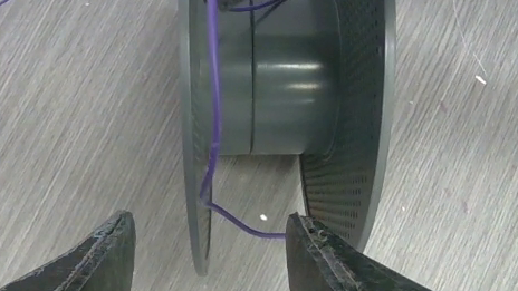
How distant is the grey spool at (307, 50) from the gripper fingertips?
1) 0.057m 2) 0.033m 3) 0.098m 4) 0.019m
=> 3)
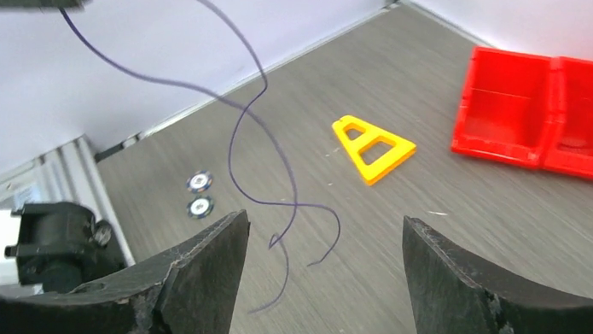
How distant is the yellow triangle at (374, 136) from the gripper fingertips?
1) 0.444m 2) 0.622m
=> 1)
